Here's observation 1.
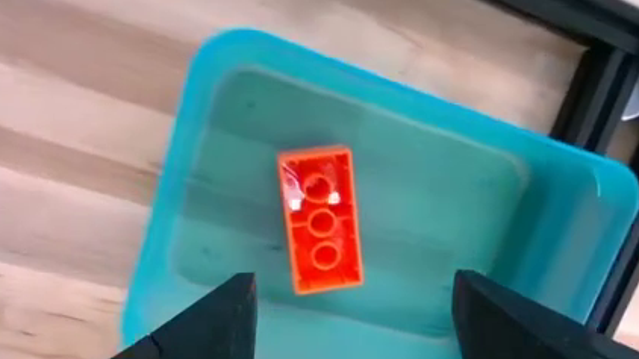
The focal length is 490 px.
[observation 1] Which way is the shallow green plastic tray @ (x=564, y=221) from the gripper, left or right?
right
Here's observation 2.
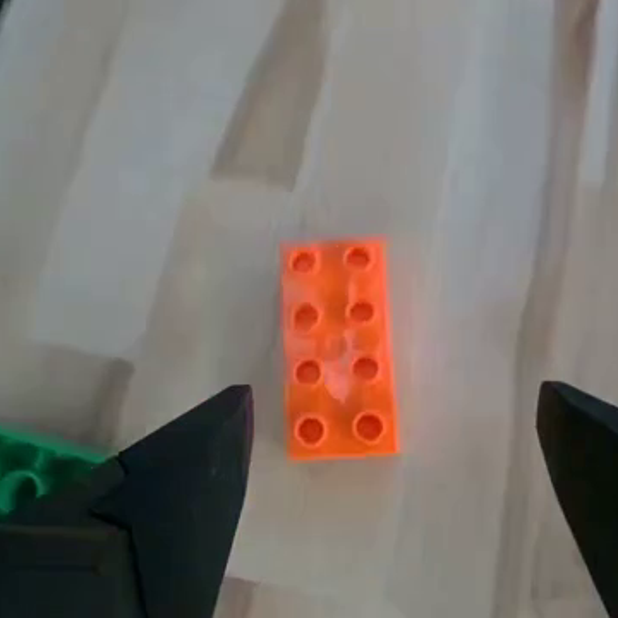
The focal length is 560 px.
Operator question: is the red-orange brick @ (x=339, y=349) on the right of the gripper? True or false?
false
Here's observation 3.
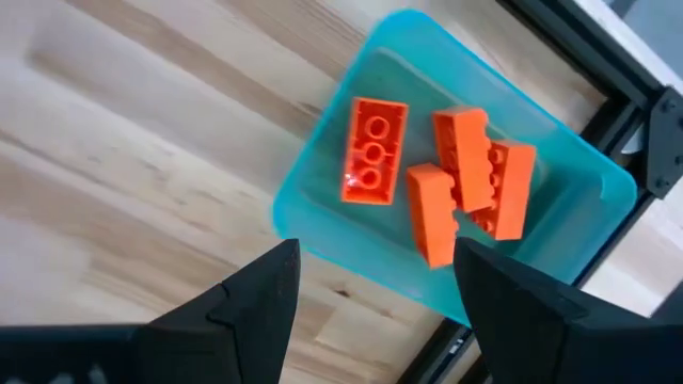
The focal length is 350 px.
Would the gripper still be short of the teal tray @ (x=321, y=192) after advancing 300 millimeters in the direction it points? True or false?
false
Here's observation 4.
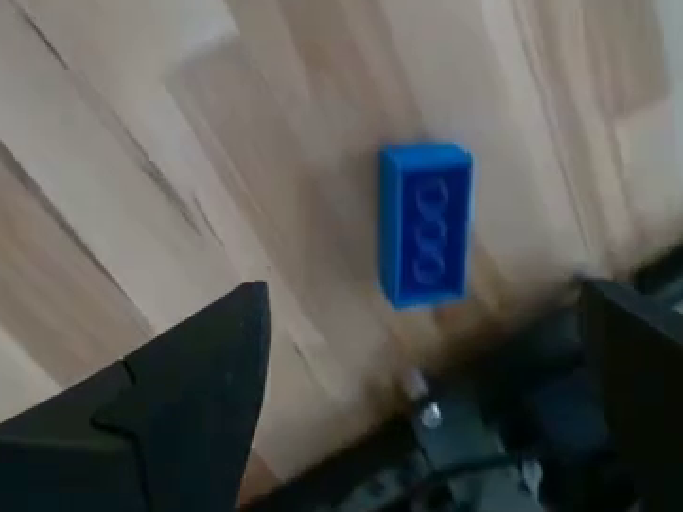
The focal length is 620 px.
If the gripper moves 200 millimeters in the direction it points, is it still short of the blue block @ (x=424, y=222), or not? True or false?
false
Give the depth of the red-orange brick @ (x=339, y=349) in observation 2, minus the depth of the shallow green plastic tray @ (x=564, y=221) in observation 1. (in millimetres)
-77 millimeters
